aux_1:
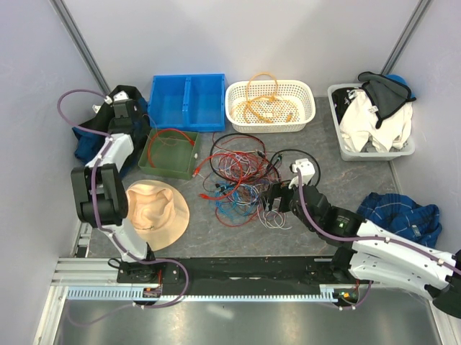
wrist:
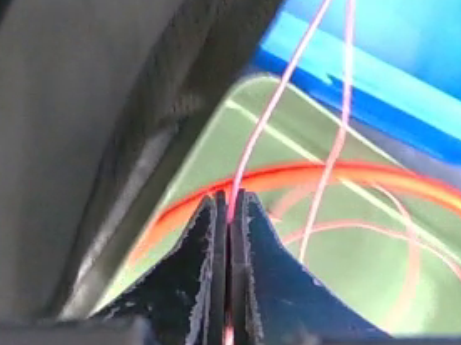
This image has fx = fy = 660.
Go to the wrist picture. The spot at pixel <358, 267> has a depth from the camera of 11 in.
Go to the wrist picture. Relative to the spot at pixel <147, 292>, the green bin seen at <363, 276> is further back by 7 in.
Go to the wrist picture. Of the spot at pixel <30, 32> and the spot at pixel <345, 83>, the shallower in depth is the spot at pixel <30, 32>.
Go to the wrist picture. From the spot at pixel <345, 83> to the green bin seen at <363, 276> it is 4 in.
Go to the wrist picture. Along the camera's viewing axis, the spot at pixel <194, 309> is 3 in out.
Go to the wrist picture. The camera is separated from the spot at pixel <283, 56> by 8 in.
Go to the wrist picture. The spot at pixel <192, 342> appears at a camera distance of 3 in.
